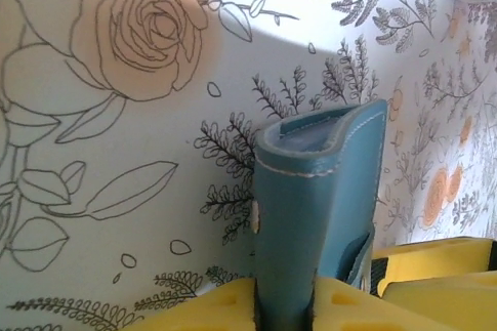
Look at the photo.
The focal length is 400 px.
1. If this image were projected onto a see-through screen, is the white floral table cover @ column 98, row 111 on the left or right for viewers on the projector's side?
left
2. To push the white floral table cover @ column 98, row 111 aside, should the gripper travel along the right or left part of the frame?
left
